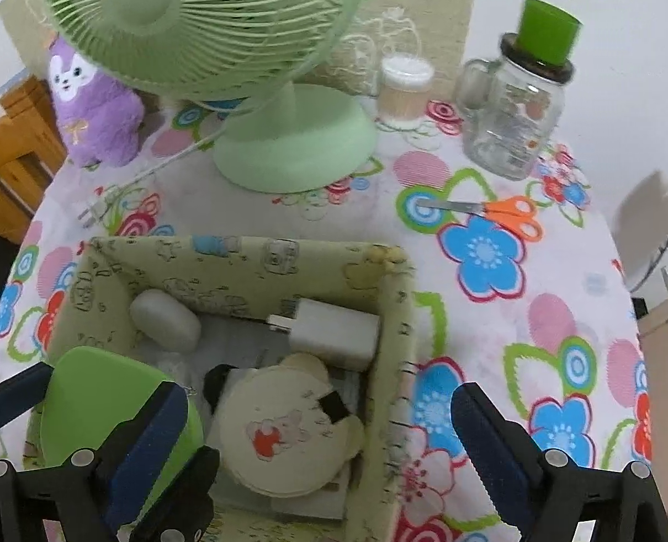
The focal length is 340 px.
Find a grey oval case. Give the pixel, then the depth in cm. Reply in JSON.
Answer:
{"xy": [167, 323], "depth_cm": 20.0}

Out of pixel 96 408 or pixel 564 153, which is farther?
pixel 564 153

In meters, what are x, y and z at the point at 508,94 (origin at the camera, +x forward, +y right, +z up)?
(0.244, 0.156, 0.159)

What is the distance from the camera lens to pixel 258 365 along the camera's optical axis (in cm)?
22.8

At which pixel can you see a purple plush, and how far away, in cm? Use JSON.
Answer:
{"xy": [93, 108], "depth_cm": 28.1}

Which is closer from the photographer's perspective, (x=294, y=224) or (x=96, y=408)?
(x=96, y=408)

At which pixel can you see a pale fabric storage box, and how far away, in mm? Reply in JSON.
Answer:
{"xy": [391, 355], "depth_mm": 150}

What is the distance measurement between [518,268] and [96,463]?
31.0 cm

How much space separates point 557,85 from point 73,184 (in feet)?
1.81

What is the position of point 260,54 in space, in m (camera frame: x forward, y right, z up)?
(0.162, -0.040, 0.124)

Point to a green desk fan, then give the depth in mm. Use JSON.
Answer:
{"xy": [233, 25], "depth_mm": 135}

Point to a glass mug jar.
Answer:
(513,112)

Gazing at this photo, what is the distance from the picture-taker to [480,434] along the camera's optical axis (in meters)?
0.09

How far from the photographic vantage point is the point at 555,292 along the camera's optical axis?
0.842 ft

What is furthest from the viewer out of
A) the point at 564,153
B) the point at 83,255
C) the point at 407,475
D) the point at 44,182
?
the point at 44,182

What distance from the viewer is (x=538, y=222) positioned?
0.962ft

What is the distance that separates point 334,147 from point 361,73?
143mm

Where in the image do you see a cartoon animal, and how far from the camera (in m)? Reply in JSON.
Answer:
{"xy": [288, 433], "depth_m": 0.165}

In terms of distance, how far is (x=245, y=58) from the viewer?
0.534 feet

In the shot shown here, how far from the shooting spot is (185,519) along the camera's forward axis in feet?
0.25

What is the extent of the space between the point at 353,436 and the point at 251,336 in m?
0.10

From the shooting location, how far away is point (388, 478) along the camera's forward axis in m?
0.11

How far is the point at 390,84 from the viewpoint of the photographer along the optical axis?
310 millimetres
